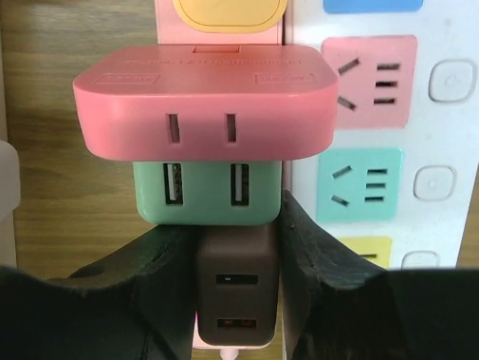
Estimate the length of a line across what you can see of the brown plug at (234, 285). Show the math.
True span ≈ 2.4 cm
Endpoints: (197, 286), (278, 284)
Apparent span = sqrt((278 - 197)^2 + (286 - 284)^2) = 81 px
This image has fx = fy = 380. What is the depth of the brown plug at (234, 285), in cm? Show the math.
Depth = focal length * true span / apparent span = 380 * 2.4 / 81 = 11.3 cm
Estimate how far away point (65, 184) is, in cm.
18.2
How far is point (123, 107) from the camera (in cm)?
8.2
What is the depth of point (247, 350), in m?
0.226
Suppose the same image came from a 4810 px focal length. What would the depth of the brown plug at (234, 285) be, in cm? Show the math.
Depth = focal length * true span / apparent span = 4810 * 2.4 / 81 = 142.5 cm
